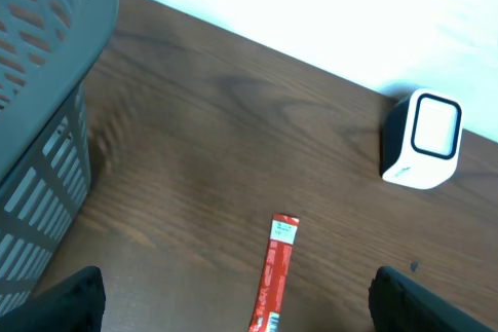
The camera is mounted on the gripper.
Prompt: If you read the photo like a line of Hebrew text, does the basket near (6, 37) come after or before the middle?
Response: After.

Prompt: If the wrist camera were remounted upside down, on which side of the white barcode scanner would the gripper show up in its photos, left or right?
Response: Right.

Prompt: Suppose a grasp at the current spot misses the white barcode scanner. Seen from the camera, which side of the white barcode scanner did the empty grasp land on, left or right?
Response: Left.

